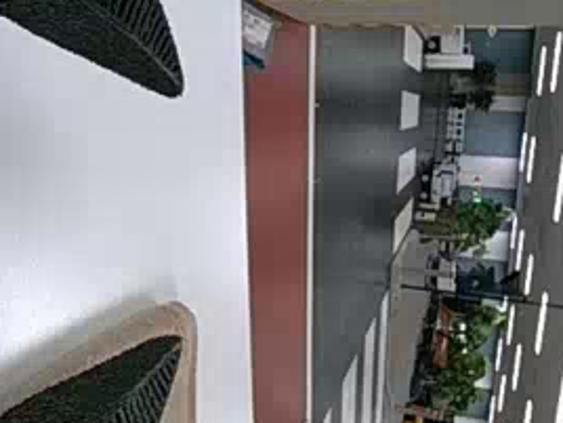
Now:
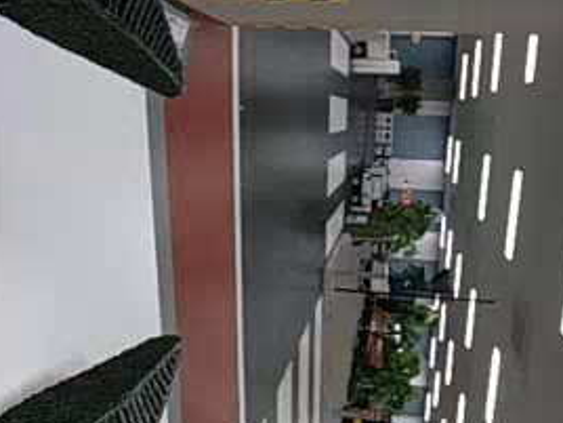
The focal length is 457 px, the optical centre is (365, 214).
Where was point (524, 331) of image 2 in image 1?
out of view
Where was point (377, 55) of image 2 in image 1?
[450, 50]
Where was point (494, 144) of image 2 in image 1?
out of view
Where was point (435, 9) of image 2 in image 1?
[519, 2]
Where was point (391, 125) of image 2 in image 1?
[463, 121]
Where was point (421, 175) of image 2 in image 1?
[492, 173]
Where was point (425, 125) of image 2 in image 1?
[498, 121]
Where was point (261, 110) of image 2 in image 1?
[335, 108]
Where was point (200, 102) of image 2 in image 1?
[278, 100]
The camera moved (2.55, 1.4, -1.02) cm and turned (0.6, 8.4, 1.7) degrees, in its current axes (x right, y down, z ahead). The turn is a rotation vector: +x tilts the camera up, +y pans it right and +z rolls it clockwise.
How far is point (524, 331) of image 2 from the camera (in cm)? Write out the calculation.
Match in image 1: out of view, so can't triangulate
Depth ≈ 556.8 cm
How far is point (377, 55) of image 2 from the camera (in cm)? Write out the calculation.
Match in image 1: (450, 50)
Lens distortion: small
Without the rotation = (450, 50) rotated by (-0.6, -8.4, -1.7) degrees = (377, 56)
Disparity in y = 56 - 55 = 1 px, too small to triangulate
Depth ≈ 874.7 cm
